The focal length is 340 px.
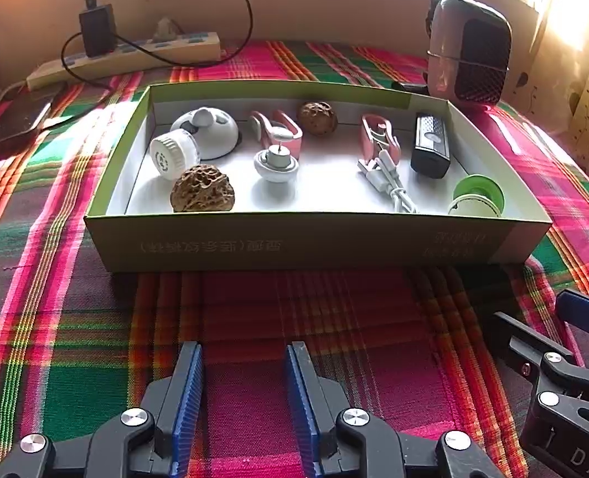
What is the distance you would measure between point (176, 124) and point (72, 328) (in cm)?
14.3

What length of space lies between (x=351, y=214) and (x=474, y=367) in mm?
89

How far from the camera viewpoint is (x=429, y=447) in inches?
2.76

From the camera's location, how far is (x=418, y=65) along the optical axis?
1.557 feet

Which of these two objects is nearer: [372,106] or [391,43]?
[372,106]

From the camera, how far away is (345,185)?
0.675 feet

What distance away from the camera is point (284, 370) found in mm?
123

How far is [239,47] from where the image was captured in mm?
424

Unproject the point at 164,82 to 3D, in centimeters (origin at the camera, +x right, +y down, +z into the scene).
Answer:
(-12.8, -16.6, 30.9)

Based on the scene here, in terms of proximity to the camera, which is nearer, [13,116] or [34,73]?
[13,116]

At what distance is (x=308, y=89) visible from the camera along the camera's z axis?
236 mm

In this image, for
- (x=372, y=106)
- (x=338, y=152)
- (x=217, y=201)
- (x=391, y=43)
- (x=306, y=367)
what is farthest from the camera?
(x=391, y=43)

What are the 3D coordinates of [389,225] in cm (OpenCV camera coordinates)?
(4.0, -0.6, 14.1)

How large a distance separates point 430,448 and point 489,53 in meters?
0.385

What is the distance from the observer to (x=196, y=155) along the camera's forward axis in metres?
0.183

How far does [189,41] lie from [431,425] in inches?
17.26

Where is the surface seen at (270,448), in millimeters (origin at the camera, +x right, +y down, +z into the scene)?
(-6, 72, 101)

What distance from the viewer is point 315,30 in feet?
1.569

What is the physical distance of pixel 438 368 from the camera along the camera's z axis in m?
0.130

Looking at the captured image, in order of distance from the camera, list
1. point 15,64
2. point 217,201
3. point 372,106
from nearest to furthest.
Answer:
point 217,201, point 372,106, point 15,64

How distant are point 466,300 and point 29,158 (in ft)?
1.035

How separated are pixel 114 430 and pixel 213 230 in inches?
3.30
